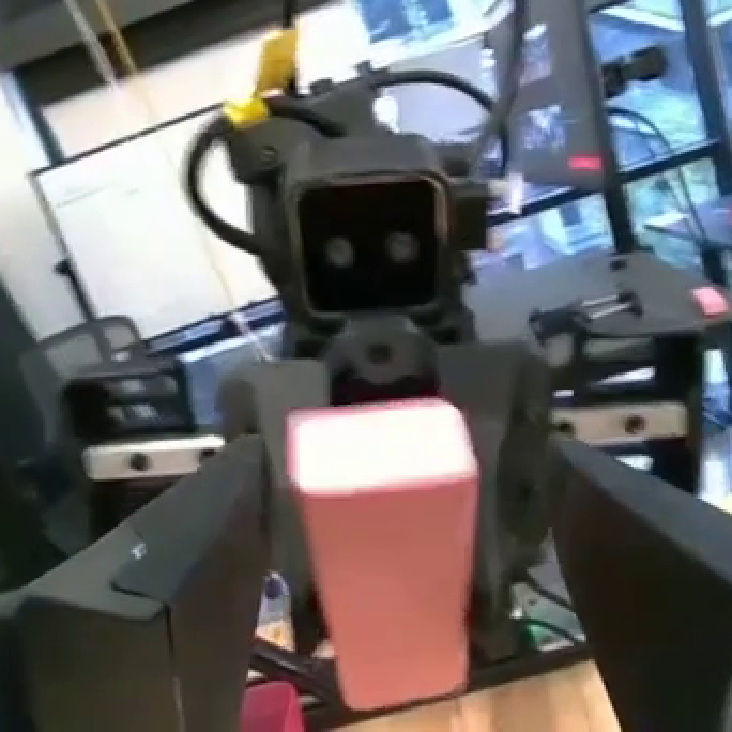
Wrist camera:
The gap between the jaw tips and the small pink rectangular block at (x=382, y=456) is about two centimetres.
